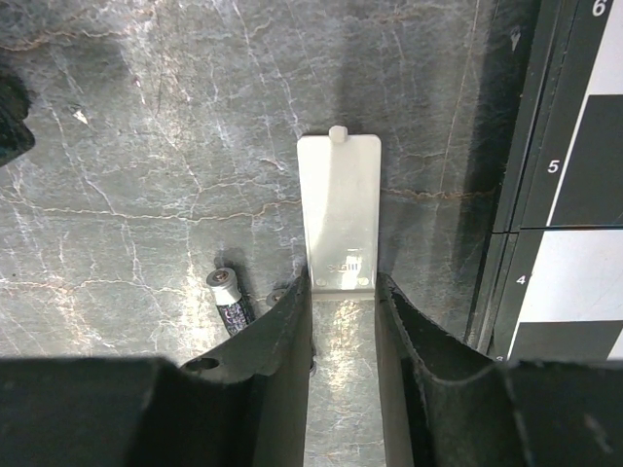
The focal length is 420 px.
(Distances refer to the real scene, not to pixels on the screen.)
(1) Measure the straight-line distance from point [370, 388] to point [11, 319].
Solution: roughly 0.147 meters
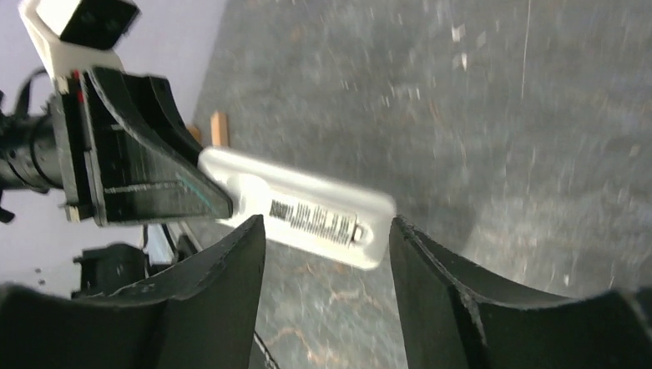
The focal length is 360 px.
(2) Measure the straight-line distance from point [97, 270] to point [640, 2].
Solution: roughly 0.544 meters
